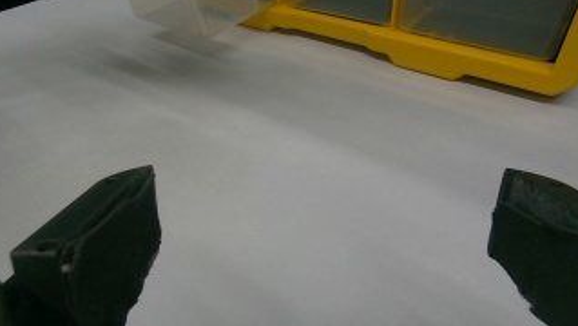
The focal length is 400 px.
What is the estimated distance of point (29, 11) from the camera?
0.524 m

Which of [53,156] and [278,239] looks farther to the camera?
[53,156]

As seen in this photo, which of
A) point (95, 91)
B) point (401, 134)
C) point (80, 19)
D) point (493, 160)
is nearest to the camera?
point (493, 160)

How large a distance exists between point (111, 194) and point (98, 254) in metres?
0.013

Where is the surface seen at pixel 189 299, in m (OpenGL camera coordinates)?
(-0.046, -0.064, -0.182)

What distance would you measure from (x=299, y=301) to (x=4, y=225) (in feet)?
0.592

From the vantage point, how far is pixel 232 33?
41.1cm

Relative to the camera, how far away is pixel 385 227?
206 mm

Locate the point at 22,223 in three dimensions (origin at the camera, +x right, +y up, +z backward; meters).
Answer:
(-0.155, -0.035, -0.226)

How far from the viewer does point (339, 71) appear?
33.3cm

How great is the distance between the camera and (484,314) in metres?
0.167

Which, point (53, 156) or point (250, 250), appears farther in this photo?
point (53, 156)

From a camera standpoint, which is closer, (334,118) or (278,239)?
(278,239)

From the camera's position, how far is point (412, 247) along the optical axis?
19.5 centimetres

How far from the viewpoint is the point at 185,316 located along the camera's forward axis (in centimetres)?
17.6

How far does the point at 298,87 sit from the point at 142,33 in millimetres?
218

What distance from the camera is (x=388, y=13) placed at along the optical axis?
1.071ft

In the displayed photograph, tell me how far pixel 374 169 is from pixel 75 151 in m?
0.206

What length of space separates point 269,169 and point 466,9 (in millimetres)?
187

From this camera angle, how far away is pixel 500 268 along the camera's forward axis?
0.598ft

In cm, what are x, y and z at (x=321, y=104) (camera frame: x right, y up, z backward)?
(2.4, 4.4, -29.7)

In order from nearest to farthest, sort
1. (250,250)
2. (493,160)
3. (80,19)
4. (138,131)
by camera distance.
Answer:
1. (250,250)
2. (493,160)
3. (138,131)
4. (80,19)

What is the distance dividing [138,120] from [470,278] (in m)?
0.247
